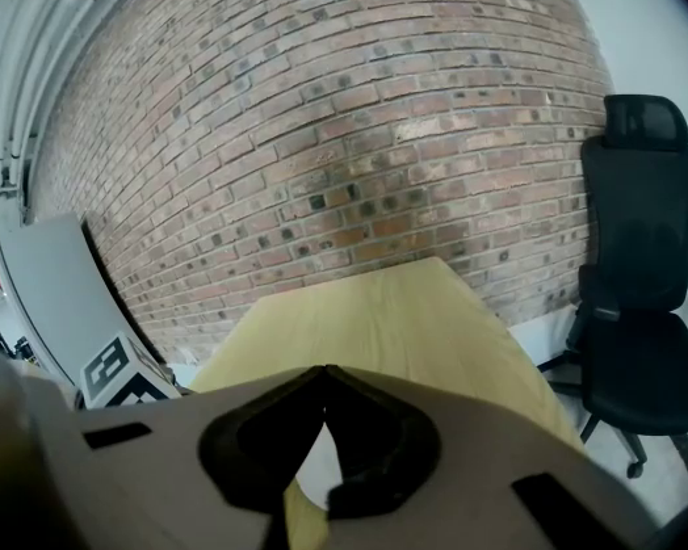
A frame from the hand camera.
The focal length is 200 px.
At which pixel can you see the wooden table, and how far away, in inches?
column 387, row 319, 15.1 inches
How far into the scene is the spot at column 298, row 227, counting from the camera in inches?
22.4
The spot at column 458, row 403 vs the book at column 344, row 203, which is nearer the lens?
Not in this picture
